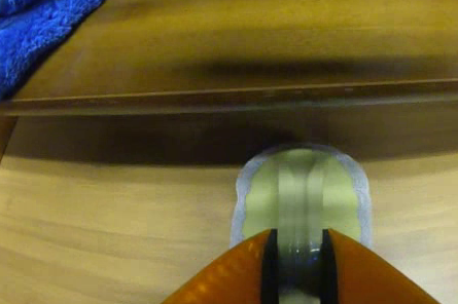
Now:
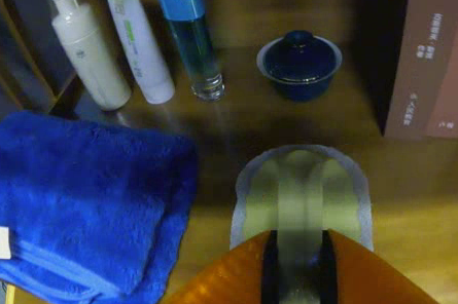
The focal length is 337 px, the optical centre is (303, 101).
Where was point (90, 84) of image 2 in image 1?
out of view
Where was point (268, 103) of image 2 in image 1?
out of view
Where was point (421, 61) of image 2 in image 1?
out of view
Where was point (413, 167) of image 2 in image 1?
out of view
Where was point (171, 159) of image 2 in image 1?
out of view
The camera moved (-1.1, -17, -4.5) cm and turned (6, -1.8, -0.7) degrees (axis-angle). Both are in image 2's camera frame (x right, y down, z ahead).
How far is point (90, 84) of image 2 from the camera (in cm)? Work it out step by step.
Same point in image 1: out of view, so can't triangulate
Depth: about 29.4 cm
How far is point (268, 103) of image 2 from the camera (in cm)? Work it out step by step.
Same point in image 1: out of view, so can't triangulate
Depth: about 32.4 cm
